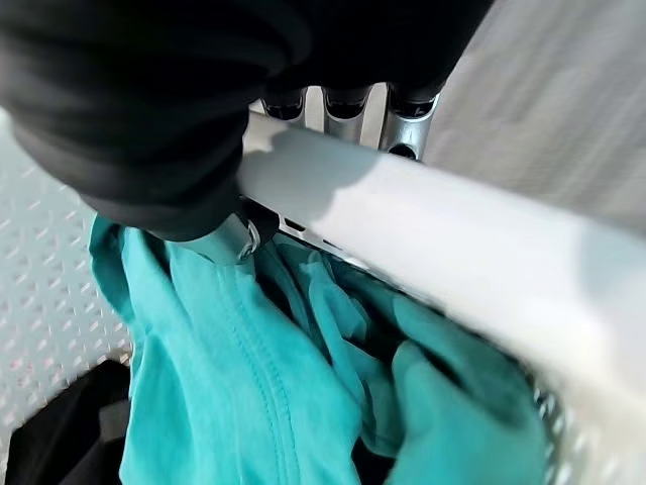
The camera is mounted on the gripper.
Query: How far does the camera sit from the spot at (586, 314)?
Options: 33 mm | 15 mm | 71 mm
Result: 71 mm
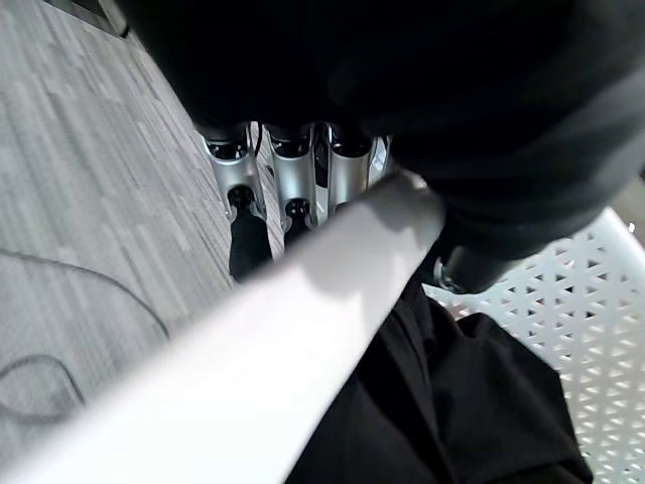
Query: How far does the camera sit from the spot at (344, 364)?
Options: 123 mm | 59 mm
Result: 59 mm
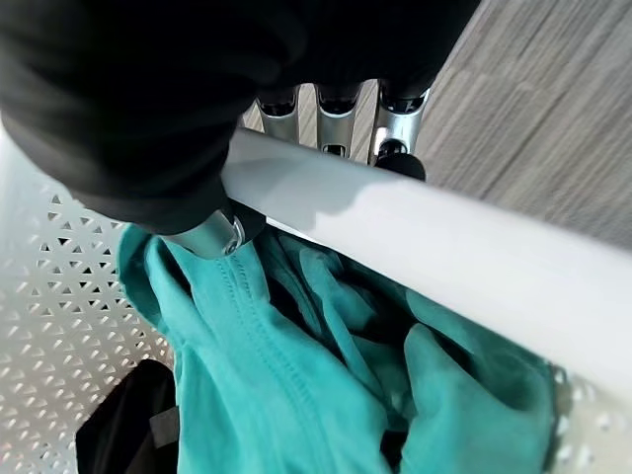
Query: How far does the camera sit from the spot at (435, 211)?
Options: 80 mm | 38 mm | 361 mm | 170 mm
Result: 80 mm
